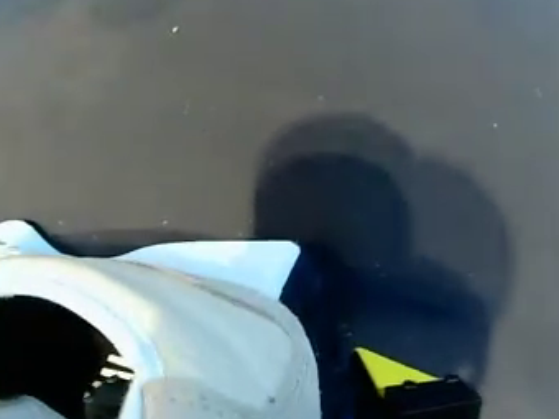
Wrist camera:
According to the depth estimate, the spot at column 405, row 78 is 0.146 meters from the camera.
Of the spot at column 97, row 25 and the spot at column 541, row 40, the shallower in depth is the spot at column 541, row 40.
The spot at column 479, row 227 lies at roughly 0.138 meters from the camera.
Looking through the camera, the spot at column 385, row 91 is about 0.147 meters away.
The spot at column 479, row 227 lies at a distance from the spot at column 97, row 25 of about 0.234 meters.
